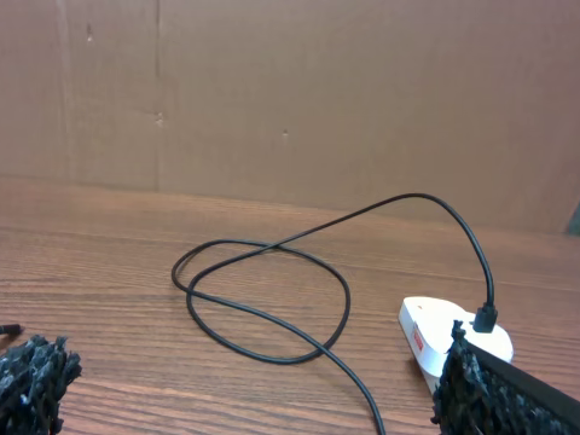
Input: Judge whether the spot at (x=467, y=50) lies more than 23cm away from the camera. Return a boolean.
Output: true
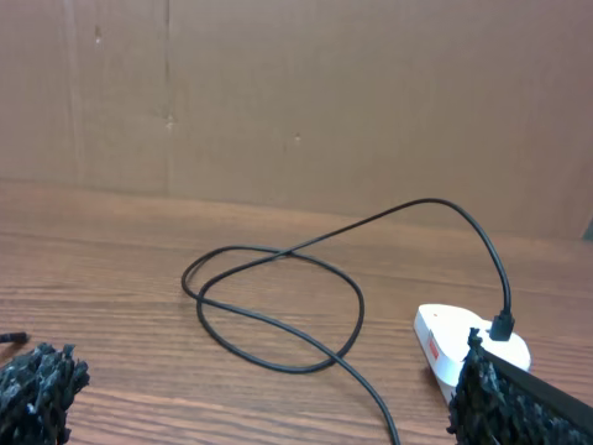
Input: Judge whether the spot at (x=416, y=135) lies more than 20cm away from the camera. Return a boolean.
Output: true
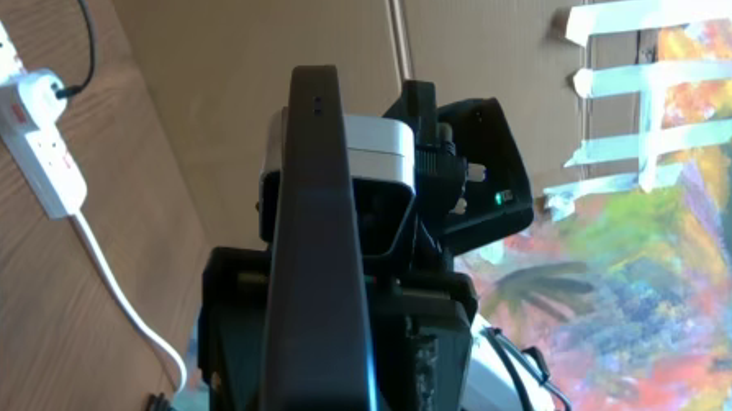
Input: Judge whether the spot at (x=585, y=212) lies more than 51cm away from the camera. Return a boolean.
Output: true
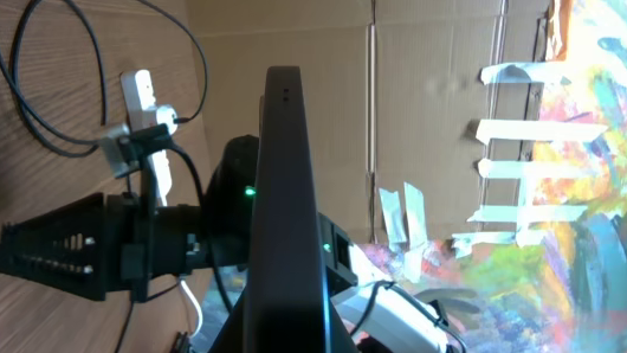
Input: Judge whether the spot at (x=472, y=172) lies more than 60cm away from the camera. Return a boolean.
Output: true
